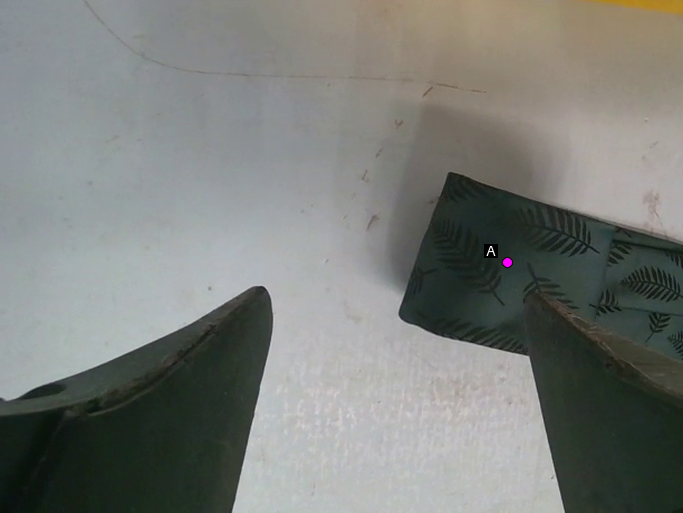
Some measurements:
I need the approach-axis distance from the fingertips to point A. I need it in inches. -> Close to 1.1 inches.
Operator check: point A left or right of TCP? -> I'd say right.
